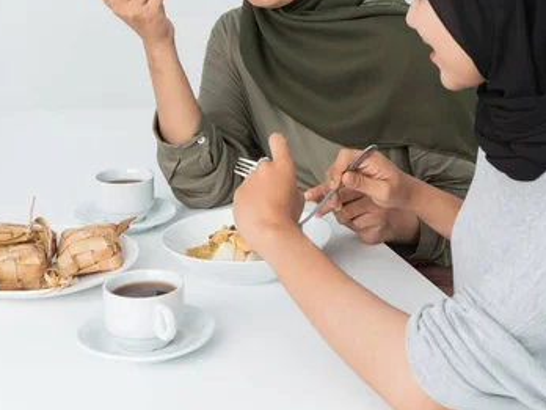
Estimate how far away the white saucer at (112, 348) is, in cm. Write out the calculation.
Opposite edges: (80, 346), (215, 328)
Physical size ≈ 13.3 cm
Size in pixels = √((215 − 80)² + (346 − 328)²) = 136 px
Focal length ≈ 980 px
Depth = focal length × physical size / size in pixels = 980 × 13.3 / 136 = 95.8 cm
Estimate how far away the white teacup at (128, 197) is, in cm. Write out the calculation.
Opposite edges: (94, 194), (154, 194)
Physical size ≈ 8.1 cm
Size in pixels = 154 − 94 = 60 px
Depth = focal length × physical size / size in pixels = 980 × 8.1 / 60 = 132.3 cm
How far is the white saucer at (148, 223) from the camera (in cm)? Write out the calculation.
Opposite edges: (74, 216), (178, 212)
Physical size ≈ 14.4 cm
Size in pixels = √((178 − 74)² + (216 − 212)²) = 104 px
Depth = focal length × physical size / size in pixels = 980 × 14.4 / 104 = 135.7 cm
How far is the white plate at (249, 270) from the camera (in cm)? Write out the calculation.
Opposite edges: (164, 230), (324, 247)
Physical size ≈ 20.5 cm
Size in pixels = √((324 − 164)² + (247 − 230)²) = 161 px
Depth = focal length × physical size / size in pixels = 980 × 20.5 / 161 = 124.8 cm
